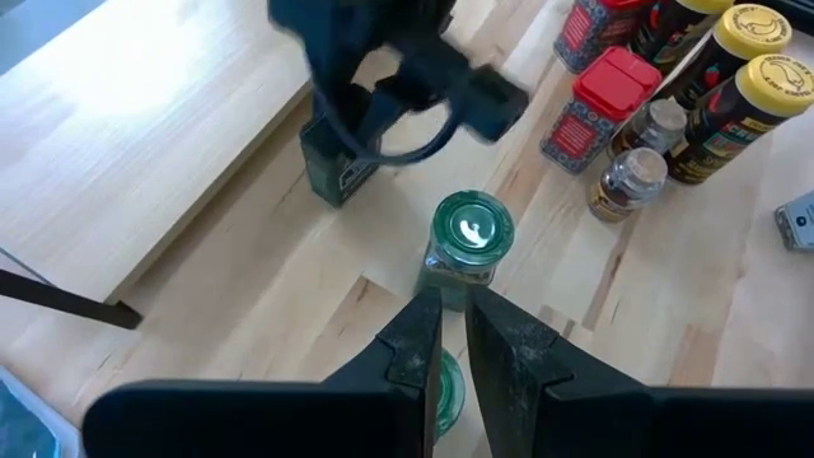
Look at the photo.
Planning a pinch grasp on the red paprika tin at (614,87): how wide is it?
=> Approximately 43 millimeters.
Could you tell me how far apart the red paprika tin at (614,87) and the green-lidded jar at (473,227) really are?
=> Approximately 179 millimeters.
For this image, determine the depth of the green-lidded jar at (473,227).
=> Approximately 221 millimeters.
